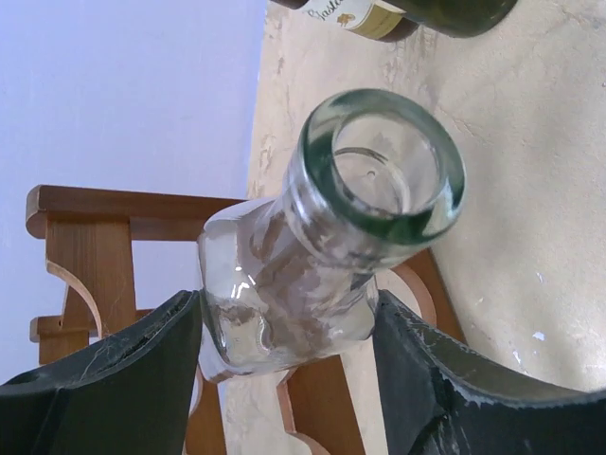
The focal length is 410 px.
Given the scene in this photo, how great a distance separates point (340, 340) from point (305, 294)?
0.024 m

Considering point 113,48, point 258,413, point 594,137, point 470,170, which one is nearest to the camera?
point 594,137

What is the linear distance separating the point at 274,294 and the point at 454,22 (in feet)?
0.834

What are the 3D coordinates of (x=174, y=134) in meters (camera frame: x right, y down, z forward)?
(-0.182, -0.132, 0.580)

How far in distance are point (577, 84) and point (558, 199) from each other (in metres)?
0.069

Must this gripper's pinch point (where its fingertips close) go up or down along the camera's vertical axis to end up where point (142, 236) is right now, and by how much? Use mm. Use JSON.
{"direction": "up", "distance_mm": 21}

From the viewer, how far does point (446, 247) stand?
0.314 m

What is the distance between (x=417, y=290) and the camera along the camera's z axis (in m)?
0.306

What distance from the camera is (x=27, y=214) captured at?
0.647ft

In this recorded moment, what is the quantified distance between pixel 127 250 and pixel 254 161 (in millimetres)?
427

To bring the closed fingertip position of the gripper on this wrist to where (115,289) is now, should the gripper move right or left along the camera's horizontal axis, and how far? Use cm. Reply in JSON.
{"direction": "left", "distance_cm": 8.2}

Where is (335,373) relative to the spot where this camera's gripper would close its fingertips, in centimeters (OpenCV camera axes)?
(2.3, 5.5, 7.7)

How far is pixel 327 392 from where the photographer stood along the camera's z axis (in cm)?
21.8

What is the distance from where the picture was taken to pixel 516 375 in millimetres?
75

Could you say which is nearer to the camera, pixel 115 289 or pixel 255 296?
pixel 255 296

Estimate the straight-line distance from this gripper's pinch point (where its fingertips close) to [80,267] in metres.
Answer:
0.106

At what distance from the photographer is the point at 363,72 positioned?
0.408m

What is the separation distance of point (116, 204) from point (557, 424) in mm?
208

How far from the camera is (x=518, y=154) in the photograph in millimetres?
267

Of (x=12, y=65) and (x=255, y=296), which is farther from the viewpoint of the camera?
(x=12, y=65)

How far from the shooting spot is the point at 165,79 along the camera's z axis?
0.562 metres

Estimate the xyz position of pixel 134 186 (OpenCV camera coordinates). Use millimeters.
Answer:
(-233, -57, 567)

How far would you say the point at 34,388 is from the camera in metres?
0.064

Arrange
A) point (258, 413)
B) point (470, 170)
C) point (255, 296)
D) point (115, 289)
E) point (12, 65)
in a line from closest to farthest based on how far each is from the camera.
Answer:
point (255, 296) < point (115, 289) < point (470, 170) < point (12, 65) < point (258, 413)

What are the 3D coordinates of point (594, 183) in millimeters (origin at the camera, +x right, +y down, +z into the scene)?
(167, -25, 229)

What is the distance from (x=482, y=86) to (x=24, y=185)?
520 mm

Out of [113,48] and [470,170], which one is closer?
[470,170]
